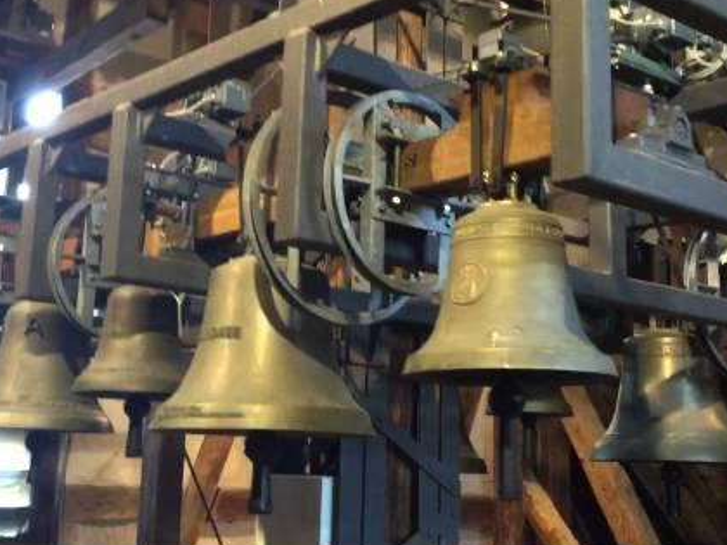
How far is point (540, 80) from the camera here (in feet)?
5.43

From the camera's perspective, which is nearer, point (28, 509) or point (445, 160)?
point (445, 160)

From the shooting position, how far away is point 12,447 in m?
5.81

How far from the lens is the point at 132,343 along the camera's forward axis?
8.20 ft

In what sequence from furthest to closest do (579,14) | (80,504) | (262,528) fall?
(80,504), (262,528), (579,14)

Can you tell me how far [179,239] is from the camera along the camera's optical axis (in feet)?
7.69

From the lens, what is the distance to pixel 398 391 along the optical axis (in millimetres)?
2741

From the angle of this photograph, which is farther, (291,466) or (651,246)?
(651,246)

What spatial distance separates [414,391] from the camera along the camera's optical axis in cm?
275

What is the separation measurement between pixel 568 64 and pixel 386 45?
4.66 feet

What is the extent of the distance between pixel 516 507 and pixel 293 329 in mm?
3129

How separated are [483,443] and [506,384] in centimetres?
400

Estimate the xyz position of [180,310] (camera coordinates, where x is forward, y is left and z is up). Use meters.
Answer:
(2.71, 0.40, -0.08)

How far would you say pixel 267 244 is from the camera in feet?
6.04

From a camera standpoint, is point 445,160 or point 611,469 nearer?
point 445,160

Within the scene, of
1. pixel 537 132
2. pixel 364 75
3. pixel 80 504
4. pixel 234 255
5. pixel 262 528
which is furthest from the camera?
pixel 80 504

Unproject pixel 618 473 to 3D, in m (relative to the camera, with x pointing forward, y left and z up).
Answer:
(4.99, -1.02, -0.80)

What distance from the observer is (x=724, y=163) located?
5.04 metres

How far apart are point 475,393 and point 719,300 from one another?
1.73 metres

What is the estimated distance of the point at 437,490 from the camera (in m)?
2.75

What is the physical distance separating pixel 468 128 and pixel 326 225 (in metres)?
0.24

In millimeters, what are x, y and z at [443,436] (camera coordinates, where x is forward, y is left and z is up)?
(2766, -179, -367)

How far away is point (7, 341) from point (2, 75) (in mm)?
4042
